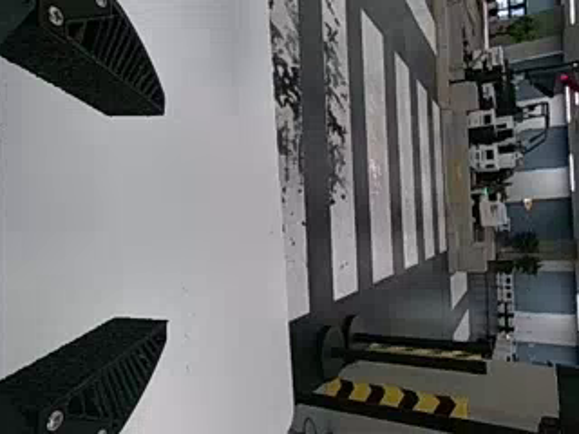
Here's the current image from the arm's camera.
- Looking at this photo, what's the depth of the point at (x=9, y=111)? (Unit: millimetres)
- 312 millimetres
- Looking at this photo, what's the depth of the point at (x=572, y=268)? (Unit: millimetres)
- 11671 millimetres
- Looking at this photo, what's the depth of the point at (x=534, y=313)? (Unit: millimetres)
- 12117 millimetres
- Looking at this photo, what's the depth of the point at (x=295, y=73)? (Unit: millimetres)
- 2212 millimetres
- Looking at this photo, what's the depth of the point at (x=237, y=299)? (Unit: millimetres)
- 529 millimetres
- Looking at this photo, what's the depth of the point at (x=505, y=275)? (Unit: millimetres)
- 12583 millimetres
